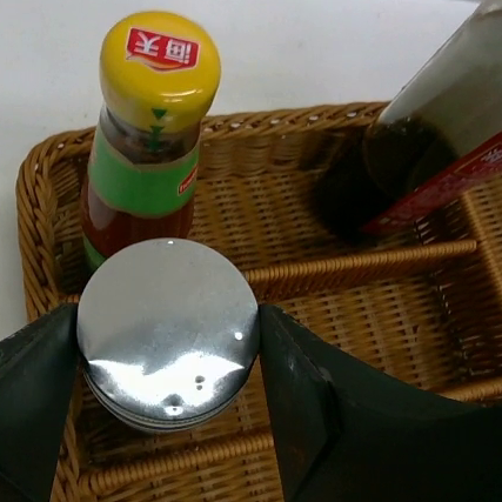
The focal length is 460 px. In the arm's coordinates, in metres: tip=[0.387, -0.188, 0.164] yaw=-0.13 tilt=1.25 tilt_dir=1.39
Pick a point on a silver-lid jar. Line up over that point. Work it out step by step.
Silver-lid jar: at (169, 328)
Going straight down, the gripper lands at: (168, 314)
Error right in the picture ≈ -0.001 m
Error up in the picture ≈ -0.008 m
Picture right, in the arm's axes = (cos(yaw), sin(yaw)) = (cos(-0.13), sin(-0.13)) = (0.992, -0.130)
Picture up, in the arm's axes = (-sin(yaw), cos(yaw)) = (0.130, 0.992)
Move = error right · picture right + error up · picture up = -0.001 · (0.992, -0.130) + (-0.008) · (0.130, 0.992) = (-0.002, -0.008) m
Goal = tip + move = (0.387, -0.188) + (-0.002, -0.008) = (0.385, -0.196) m
Length of the move = √((-0.002)² + (-0.008)²) = 0.008 m
Lined up before moving (within 0.02 m)? 0.008 < 0.02, so yes
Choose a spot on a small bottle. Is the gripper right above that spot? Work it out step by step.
Small bottle: at (159, 60)
Going straight down, the gripper lands at: (168, 314)
Error right in the picture ≈ -0.010 m
Error up in the picture ≈ 0.055 m
Picture right, in the arm's axes = (cos(yaw), sin(yaw)) = (cos(-0.13), sin(-0.13)) = (0.992, -0.130)
Picture up, in the arm's axes = (-sin(yaw), cos(yaw)) = (0.130, 0.992)
Move = error right · picture right + error up · picture up = -0.010 · (0.992, -0.130) + 0.055 · (0.130, 0.992) = (-0.003, 0.056) m
Goal = tip + move = (0.387, -0.188) + (-0.003, 0.056) = (0.384, -0.132) m
Length of the move = √((-0.003)² + 0.056²) = 0.056 m
Lined up (within 0.02 m)? 0.056 ≥ 0.02, so no
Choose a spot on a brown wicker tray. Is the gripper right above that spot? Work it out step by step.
Brown wicker tray: at (454, 307)
Going straight down, the gripper lands at: (168, 314)
Error right in the picture ≈ 0.210 m
Error up in the picture ≈ 0.045 m
Picture right, in the arm's axes = (cos(yaw), sin(yaw)) = (cos(-0.13), sin(-0.13)) = (0.992, -0.130)
Picture up, in the arm's axes = (-sin(yaw), cos(yaw)) = (0.130, 0.992)
Move = error right · picture right + error up · picture up = 0.210 · (0.992, -0.130) + 0.045 · (0.130, 0.992) = (0.214, 0.017) m
Goal = tip + move = (0.387, -0.188) + (0.214, 0.017) = (0.601, -0.171) m
Length of the move = √(0.214² + 0.017²) = 0.215 m
Lined up (within 0.02 m)? 0.215 ≥ 0.02, so no
